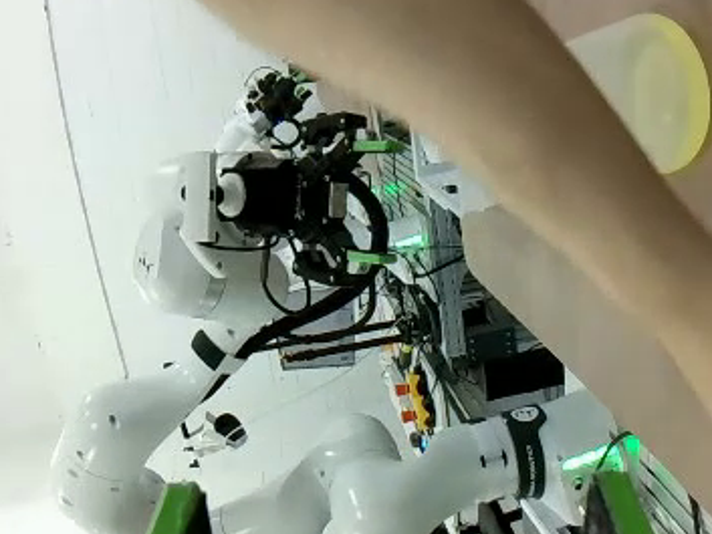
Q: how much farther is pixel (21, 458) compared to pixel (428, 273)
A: Approximately 7.5 ft
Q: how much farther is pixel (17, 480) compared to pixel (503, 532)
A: Approximately 5.1 ft
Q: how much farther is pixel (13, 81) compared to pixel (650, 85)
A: Approximately 11.3 ft
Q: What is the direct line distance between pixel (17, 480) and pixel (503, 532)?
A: Approximately 10.1 ft
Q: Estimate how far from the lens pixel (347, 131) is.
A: Approximately 2.0 ft
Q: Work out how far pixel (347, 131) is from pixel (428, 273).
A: Approximately 4.7 ft
